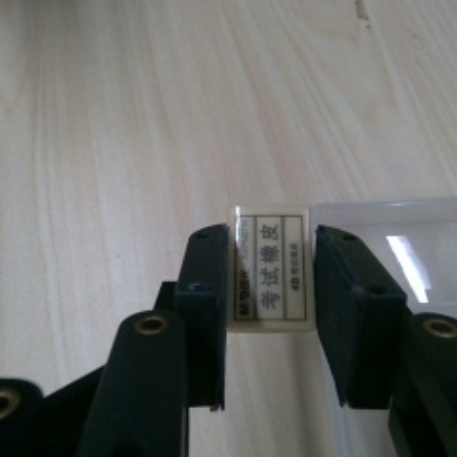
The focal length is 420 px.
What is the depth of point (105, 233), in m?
0.18
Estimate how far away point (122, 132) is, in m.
0.20
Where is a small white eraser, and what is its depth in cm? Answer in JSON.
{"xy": [271, 284], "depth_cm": 9.7}
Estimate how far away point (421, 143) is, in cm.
19.9
